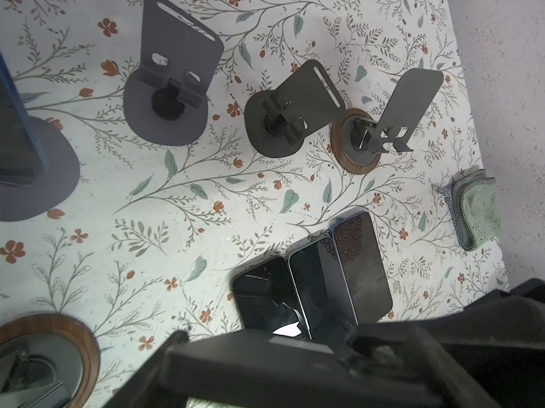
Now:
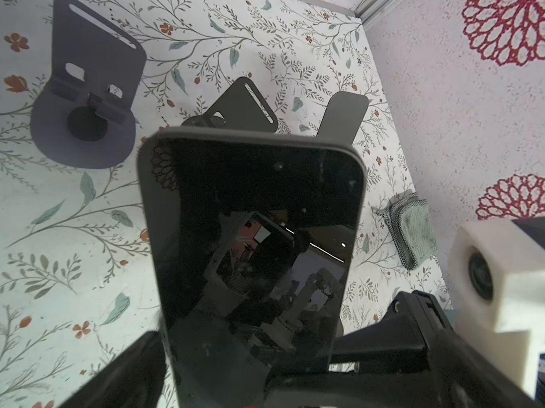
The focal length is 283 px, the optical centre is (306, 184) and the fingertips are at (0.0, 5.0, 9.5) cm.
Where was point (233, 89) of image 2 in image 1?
[301, 72]
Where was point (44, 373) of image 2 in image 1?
[146, 315]
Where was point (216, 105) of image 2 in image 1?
[283, 87]
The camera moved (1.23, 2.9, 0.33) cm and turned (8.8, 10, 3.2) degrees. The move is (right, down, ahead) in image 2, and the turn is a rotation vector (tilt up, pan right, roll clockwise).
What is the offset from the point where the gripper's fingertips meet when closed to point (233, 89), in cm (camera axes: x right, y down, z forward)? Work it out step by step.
Match in image 1: (301, 72)
Lens distortion: small
With the camera's turn undone = (301, 72) rotated by (-8.8, -10, -3.2) degrees = (247, 120)
Shift in y = 120 − 89 = 31 px
Pixels from centre = 120 − 184 = -64 px
Depth = (focal length × move down − pixels from centre × move ahead) ÷ shift = (283 × 2.9 − (-64) × 0.33) ÷ 31 = (820.7 − (-21.12)) ÷ 31 = 841.82 ÷ 31 = 27.2 cm
Right of the camera ≈ -7.0 cm
Down from the camera ≈ -8.6 cm
From the fingertips = (right, down, depth) − fingertips = (-7.0, -8.6, 27.2) − (0.0, 5.0, 9.5) = (-7.0, -13.6, 17.7) cm
Between the fingers? no
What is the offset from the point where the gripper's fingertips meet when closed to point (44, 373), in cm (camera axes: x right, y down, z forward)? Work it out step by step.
Match in image 1: (146, 315)
Lens distortion: small
With the camera's turn undone = (146, 315) rotated by (-8.8, -10, -3.2) degrees = (62, 408)
Shift in y = 408 − 373 = 35 px
Pixels from centre = 408 − 184 = 224 px
Depth = (focal length × move down − pixels from centre × move ahead) ÷ shift = (283 × 2.9 − 224 × 0.33) ÷ 35 = (820.7 − 73.92) ÷ 35 = 746.78 ÷ 35 = 21.3 cm
Right of the camera ≈ -19.7 cm
Down from the camera ≈ 13.5 cm
From the fingertips = (right, down, depth) − fingertips = (-19.7, 13.5, 21.3) − (0.0, 5.0, 9.5) = (-19.7, 8.5, 11.8) cm
Between the fingers? no
